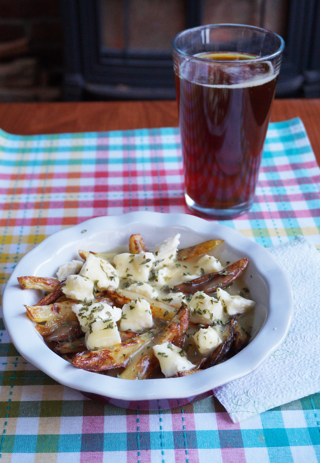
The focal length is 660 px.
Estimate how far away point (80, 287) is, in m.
0.45
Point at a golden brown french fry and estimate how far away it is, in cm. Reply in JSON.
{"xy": [110, 354], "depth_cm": 41.8}
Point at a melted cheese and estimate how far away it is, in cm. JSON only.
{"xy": [95, 314], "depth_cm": 43.3}
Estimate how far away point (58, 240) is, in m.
0.50
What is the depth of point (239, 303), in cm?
45.6
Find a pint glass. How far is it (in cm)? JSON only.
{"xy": [224, 111], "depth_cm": 52.1}
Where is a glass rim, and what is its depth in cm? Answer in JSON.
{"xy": [230, 61], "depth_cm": 49.0}
